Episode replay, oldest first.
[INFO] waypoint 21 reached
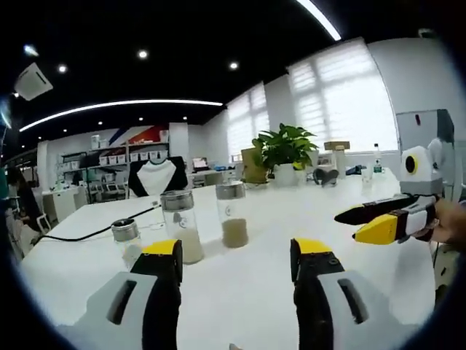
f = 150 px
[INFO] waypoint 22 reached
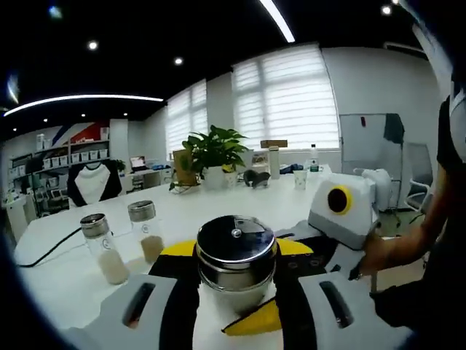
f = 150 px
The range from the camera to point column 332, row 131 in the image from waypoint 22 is 1.8 metres.
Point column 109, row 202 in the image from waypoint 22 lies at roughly 0.6 metres from the camera.
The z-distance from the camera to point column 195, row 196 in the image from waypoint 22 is 0.7 metres.
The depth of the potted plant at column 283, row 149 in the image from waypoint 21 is 0.8 metres.
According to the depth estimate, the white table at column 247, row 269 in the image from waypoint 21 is 0.2 metres from the camera.
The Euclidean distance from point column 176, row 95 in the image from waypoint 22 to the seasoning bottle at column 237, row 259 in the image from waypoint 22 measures 4.4 metres.
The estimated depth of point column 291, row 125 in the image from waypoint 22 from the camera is 2.1 metres.
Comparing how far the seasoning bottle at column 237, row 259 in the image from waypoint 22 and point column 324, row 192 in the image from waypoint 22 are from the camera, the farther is point column 324, row 192 in the image from waypoint 22.
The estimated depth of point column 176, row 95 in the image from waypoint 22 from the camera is 3.5 metres.
